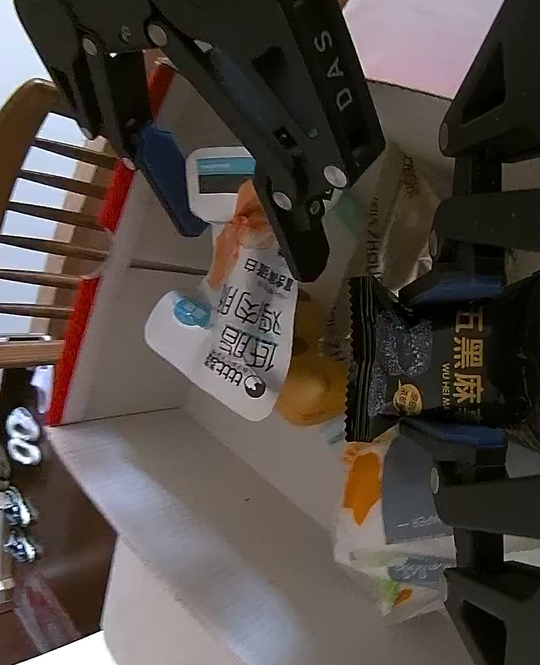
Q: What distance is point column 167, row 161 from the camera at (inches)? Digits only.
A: 7.0
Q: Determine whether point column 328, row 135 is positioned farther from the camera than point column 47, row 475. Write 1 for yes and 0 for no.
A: 0
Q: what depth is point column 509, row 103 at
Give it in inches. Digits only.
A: 2.6
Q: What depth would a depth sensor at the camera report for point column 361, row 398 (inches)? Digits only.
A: 4.9
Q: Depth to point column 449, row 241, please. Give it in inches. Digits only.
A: 3.8
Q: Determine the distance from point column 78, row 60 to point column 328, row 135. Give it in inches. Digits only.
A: 3.5
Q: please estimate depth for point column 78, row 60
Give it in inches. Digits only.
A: 5.1
